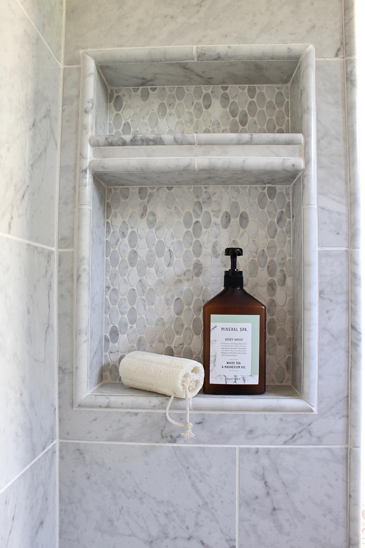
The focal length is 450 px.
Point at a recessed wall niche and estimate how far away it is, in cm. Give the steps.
Pixel: (194, 205)
Edge pixels: (178, 407), (203, 48)
Size in the image = √((203 - 178)² + (407 - 48)²) = 360 px
Real size ≈ 60.9 cm
Distance from the camera = focal length × real size / size in the image = 450 × 60.9 / 360 = 76.1 cm
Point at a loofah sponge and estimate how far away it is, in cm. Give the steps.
Pixel: (164, 378)
Edge pixels: (123, 358), (196, 393)
Size in the image = √((196 - 123)² + (393 - 358)²) = 81 px
Real size ≈ 11.8 cm
Distance from the camera = focal length × real size / size in the image = 450 × 11.8 / 81 = 65.6 cm
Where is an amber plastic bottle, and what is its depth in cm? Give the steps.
Pixel: (233, 338)
Edge pixels: (231, 247), (234, 394)
Size in the image = √((234 - 231)² + (394 - 247)²) = 147 px
Real size ≈ 22.4 cm
Distance from the camera = focal length × real size / size in the image = 450 × 22.4 / 147 = 68.6 cm
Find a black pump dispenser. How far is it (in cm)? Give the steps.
Pixel: (233, 271)
Edge pixels: (233, 247), (233, 286)
Size in the image = 286 - 247 = 39 px
Real size ≈ 6.2 cm
Distance from the camera = focal length × real size / size in the image = 450 × 6.2 / 39 = 71.5 cm
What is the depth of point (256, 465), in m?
0.656
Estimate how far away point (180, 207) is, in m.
0.775
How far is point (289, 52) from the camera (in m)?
0.683
